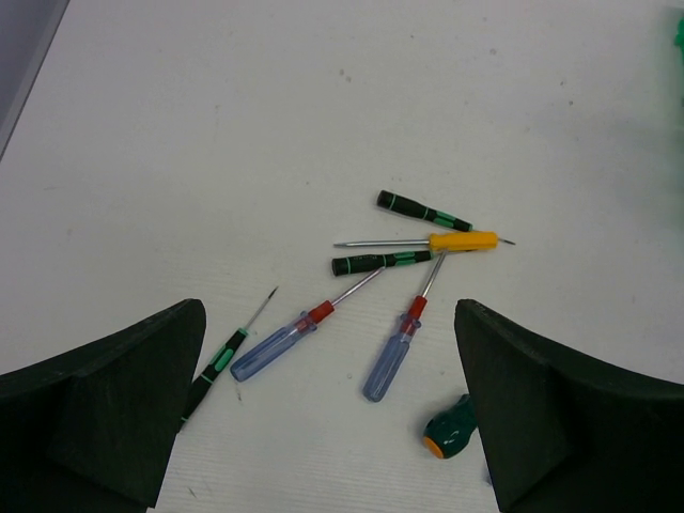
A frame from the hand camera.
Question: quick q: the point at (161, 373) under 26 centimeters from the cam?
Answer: yes

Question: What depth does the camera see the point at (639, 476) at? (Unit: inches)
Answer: 2.4 inches

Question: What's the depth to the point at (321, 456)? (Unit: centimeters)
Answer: 34.9 centimeters

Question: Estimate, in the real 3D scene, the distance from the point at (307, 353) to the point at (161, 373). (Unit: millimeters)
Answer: 259 millimeters

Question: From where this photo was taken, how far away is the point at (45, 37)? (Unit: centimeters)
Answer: 42.1 centimeters

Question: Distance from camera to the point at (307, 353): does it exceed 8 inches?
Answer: yes

